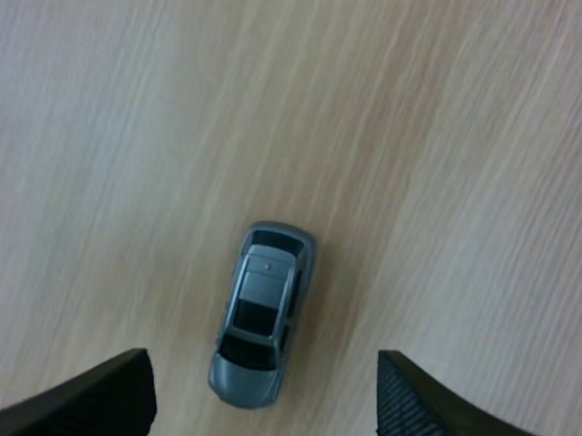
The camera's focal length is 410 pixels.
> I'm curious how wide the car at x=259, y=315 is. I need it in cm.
Roughly 2.6 cm
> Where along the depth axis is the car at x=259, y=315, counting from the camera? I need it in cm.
Roughly 13.7 cm
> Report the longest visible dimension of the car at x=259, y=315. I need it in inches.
Roughly 2.7 in
